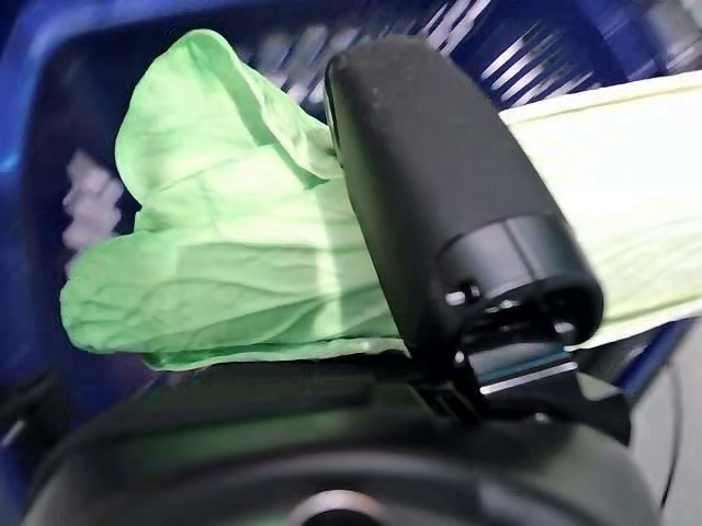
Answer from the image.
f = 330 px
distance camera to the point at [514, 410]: 5.2 centimetres.
